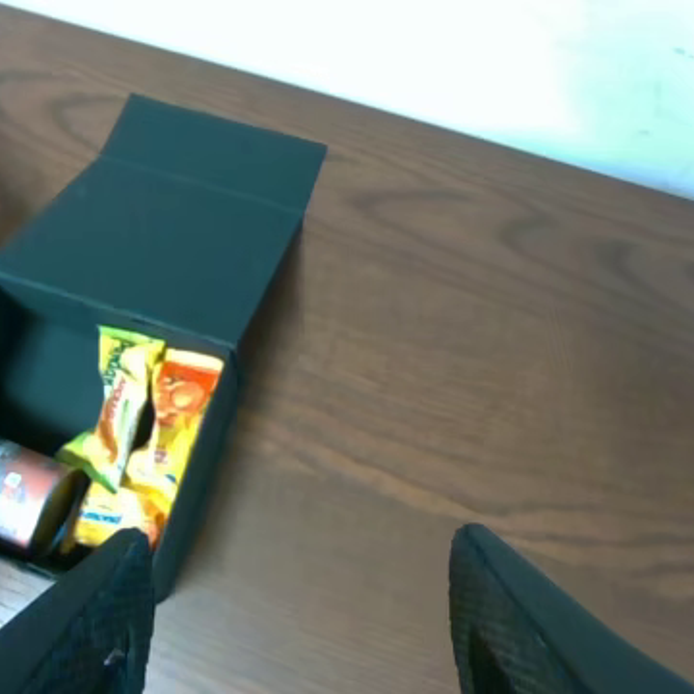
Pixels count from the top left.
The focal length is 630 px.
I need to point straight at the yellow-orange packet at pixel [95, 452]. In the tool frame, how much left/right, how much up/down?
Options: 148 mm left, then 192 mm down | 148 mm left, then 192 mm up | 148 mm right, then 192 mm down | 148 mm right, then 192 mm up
148 mm left, then 192 mm down
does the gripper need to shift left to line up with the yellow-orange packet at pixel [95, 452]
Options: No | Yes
Yes
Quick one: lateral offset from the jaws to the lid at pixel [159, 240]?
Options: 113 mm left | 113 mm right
113 mm left
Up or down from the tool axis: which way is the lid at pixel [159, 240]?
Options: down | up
down
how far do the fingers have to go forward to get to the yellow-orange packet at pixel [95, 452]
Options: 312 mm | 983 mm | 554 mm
312 mm
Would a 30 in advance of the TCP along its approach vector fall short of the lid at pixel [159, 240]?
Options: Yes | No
No
